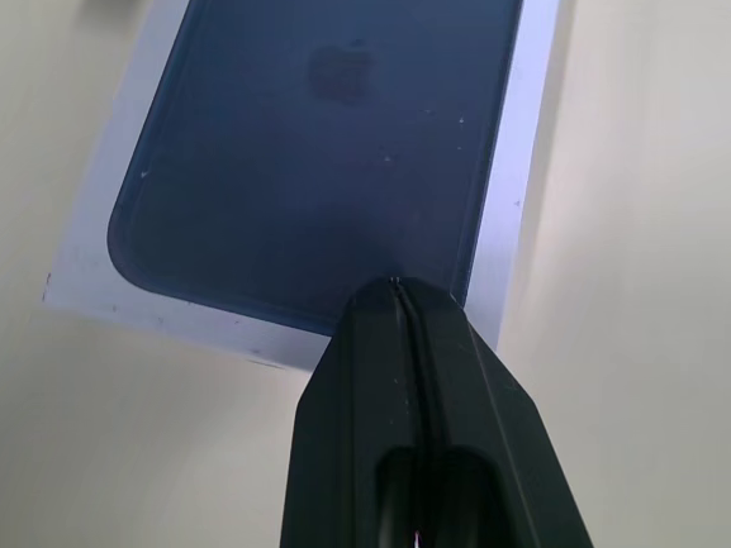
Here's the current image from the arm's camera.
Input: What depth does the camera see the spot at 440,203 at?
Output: That's 103 mm.
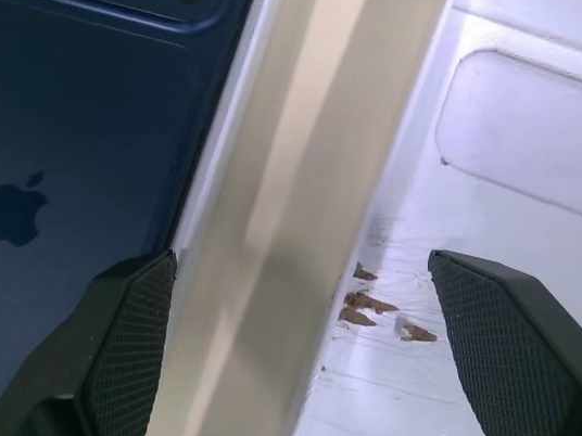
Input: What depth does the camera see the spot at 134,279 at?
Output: That's 75 mm.
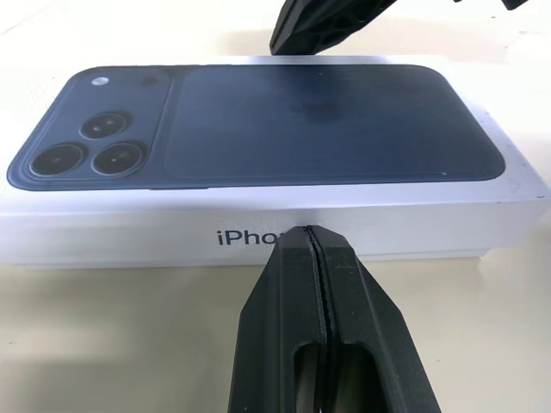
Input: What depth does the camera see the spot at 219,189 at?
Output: That's 96 mm.
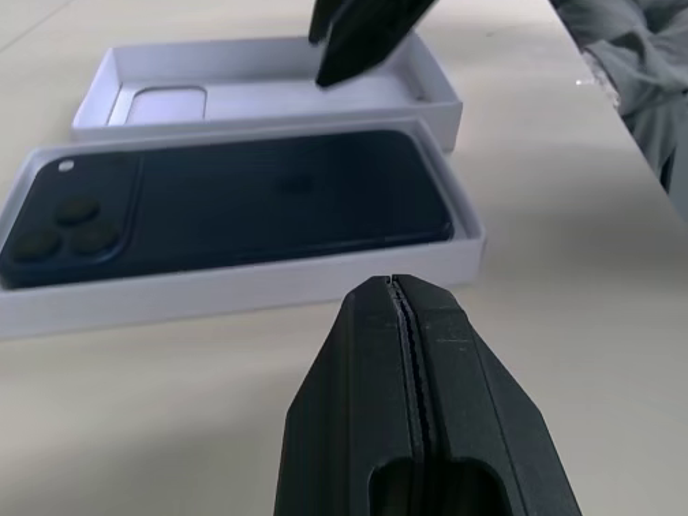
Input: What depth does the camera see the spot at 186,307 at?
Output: That's 183 mm.
